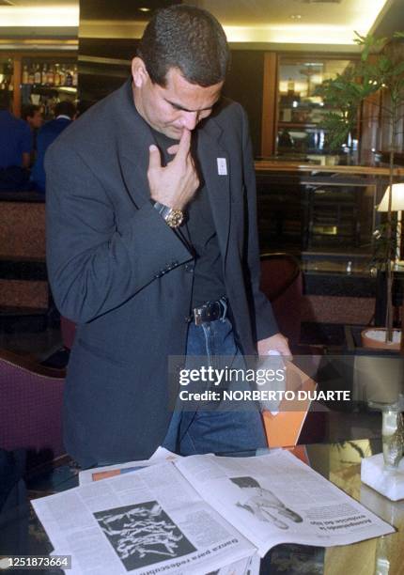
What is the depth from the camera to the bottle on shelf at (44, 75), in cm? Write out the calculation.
Edges: (43, 63), (43, 85)
Real size across the view ≈ 31.3 cm
Size in pixels = 85 - 63 = 22 px
Focal length ≈ 710 px
Distance = focal length · real size / size in pixels = 710 · 31.3 / 22 = 1010.1 cm
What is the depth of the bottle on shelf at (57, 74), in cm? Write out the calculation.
Edges: (56, 66), (57, 85)
Real size across the view ≈ 27.9 cm
Size in pixels = √((57 - 56)² + (85 - 66)²) = 19 px
Distance = focal length · real size / size in pixels = 710 · 27.9 / 19 = 1042.6 cm
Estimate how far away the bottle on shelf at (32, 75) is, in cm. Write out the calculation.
Edges: (32, 66), (32, 84)
Real size across the view ≈ 26.0 cm
Size in pixels = 84 - 66 = 18 px
Distance = focal length · real size / size in pixels = 710 · 26.0 / 18 = 1025.6 cm
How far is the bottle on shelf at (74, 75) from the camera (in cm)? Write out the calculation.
Edges: (74, 63), (74, 87)
Real size across the view ≈ 34.5 cm
Size in pixels = 87 - 63 = 24 px
Distance = focal length · real size / size in pixels = 710 · 34.5 / 24 = 1020.6 cm
